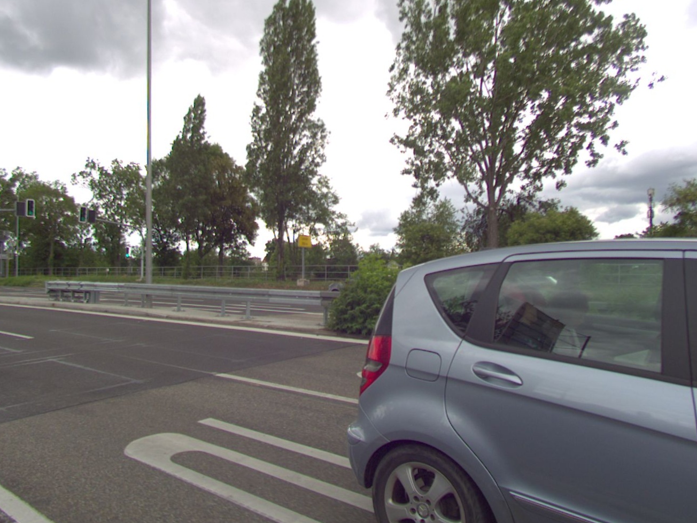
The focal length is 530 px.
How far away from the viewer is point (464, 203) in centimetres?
3733

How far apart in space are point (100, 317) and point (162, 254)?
140 feet

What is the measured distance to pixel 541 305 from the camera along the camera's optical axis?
8.43 feet

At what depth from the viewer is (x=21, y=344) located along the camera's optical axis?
997 cm

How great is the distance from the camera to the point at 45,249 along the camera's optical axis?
2972 inches

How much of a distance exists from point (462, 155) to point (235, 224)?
104ft

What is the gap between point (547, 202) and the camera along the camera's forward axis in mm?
37828

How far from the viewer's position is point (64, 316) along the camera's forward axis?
15.9 m

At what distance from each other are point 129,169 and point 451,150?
4365 centimetres

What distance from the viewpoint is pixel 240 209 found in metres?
49.6

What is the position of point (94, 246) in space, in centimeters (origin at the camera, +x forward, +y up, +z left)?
(7122, 206, 3506)

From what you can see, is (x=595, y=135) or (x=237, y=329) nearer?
(x=237, y=329)

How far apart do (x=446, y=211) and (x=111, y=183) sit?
43486mm

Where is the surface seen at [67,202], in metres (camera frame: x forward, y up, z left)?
(73.44, 8.14, 40.09)

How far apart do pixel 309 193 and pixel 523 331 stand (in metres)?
36.5

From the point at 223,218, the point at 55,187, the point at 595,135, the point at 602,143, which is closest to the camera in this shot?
the point at 602,143

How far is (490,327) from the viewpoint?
13.1 feet

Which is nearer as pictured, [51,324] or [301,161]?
[51,324]

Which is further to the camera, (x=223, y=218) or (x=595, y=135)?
(x=223, y=218)

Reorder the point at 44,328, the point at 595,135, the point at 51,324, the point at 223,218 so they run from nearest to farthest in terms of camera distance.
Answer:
the point at 44,328
the point at 51,324
the point at 595,135
the point at 223,218

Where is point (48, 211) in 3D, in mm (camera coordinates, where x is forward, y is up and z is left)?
(71335, 6786, 41731)

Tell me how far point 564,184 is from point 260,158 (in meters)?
20.1

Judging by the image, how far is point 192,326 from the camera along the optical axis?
501 inches
